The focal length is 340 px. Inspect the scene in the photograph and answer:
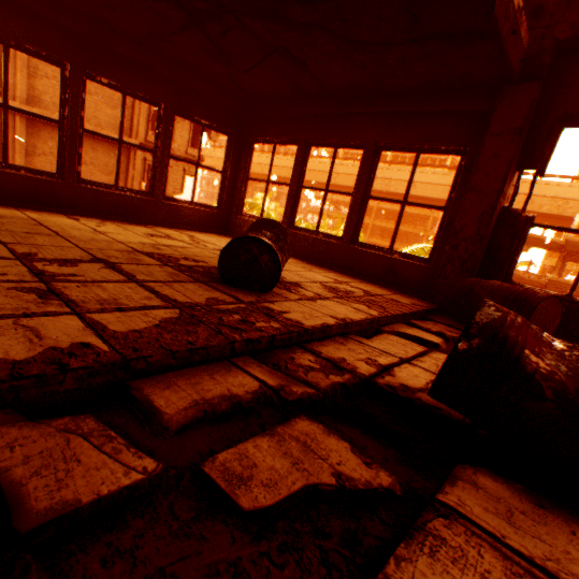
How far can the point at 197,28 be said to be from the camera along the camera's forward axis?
433 centimetres

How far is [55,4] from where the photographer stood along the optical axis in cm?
447

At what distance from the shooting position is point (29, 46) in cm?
452

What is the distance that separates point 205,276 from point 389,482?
2425 millimetres

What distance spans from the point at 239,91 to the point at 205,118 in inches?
30.5

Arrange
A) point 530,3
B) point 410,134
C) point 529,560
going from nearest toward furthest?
1. point 529,560
2. point 530,3
3. point 410,134

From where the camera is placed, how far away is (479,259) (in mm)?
4258

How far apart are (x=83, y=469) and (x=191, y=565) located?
398 mm

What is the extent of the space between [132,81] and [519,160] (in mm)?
5511

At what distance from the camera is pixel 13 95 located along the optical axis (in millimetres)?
14415

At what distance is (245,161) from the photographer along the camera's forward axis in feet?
23.5

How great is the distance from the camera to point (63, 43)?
15.5 feet

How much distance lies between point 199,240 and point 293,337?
12.8ft

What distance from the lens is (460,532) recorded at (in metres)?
0.98

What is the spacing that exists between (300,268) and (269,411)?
3.67 m

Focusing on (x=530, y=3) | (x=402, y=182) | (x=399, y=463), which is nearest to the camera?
(x=399, y=463)

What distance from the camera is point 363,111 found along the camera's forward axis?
5.25m

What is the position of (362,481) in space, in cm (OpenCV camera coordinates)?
(24, 64, 111)

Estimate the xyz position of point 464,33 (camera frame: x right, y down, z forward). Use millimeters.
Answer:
(1611, -2339, 3277)

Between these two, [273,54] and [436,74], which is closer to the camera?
[436,74]

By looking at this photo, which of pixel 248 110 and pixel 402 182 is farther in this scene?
pixel 402 182

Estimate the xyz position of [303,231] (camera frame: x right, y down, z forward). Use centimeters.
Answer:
(26, -103, 625)

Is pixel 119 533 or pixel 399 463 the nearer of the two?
pixel 119 533
